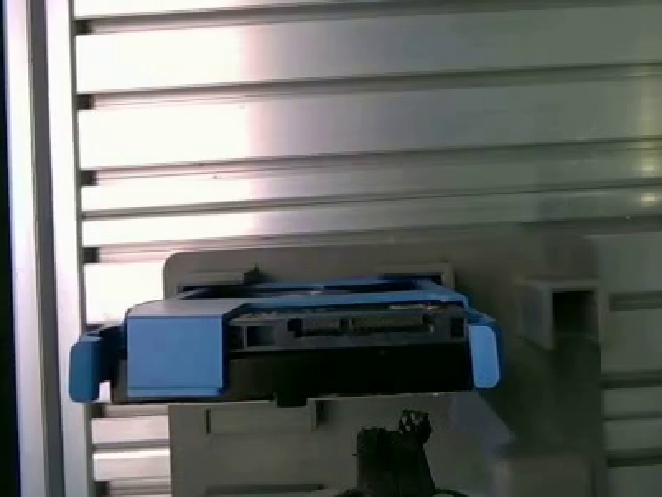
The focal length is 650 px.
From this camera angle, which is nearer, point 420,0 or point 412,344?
point 412,344

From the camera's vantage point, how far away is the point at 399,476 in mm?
138

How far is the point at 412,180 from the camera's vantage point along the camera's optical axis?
33.4 cm

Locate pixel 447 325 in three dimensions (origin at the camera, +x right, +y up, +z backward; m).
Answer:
(0.032, -0.021, -0.181)

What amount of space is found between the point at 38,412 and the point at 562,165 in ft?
0.98

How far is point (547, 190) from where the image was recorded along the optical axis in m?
0.33

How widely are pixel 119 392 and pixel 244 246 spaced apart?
6.34 inches

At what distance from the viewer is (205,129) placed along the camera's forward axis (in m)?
0.34

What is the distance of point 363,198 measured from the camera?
33.5 centimetres

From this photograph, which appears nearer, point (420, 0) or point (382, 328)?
point (382, 328)

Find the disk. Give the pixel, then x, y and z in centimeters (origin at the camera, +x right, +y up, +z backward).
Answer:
[293, 346], at (-1.0, -2.7, -18.2)

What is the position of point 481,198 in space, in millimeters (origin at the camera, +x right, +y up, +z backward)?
(78, 26, -333)

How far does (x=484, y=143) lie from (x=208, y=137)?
0.470 feet

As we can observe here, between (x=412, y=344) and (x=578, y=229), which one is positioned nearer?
(x=412, y=344)

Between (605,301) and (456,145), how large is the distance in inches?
4.15

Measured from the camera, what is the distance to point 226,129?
0.34 meters

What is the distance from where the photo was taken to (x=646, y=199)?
0.33 m

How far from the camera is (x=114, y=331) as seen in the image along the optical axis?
18.7 cm
